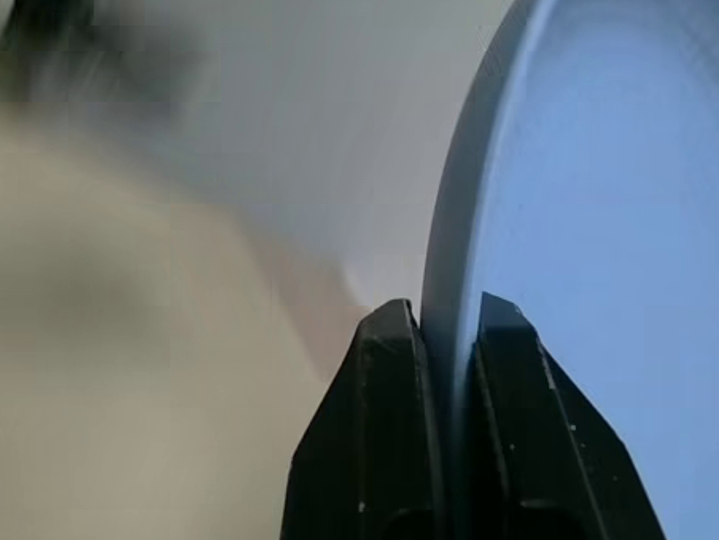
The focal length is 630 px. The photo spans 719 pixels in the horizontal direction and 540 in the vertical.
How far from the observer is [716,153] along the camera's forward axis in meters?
0.171

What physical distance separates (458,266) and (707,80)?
126mm

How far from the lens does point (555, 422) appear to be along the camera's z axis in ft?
0.216

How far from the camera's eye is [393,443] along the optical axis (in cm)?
6.3

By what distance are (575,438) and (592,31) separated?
0.094 meters

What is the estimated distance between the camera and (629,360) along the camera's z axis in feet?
0.474

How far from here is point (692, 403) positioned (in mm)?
167

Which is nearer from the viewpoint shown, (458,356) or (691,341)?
(458,356)

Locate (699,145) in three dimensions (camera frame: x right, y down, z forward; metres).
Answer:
(0.090, -0.033, 0.165)

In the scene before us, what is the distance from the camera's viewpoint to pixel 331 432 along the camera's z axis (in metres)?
0.066

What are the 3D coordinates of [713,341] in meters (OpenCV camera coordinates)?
(0.100, 0.020, 0.176)

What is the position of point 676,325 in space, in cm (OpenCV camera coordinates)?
(8.3, 1.5, 16.2)

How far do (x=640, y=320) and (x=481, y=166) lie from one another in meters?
0.092

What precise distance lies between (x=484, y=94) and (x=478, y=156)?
1.2 centimetres

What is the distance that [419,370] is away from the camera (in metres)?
0.070

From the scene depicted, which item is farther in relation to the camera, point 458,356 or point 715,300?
point 715,300

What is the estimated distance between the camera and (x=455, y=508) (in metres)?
0.070

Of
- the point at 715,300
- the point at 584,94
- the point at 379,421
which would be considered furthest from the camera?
the point at 715,300

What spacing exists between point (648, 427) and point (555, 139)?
7.6 cm

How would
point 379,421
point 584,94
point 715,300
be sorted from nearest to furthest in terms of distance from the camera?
point 379,421
point 584,94
point 715,300

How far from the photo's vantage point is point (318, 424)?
67mm
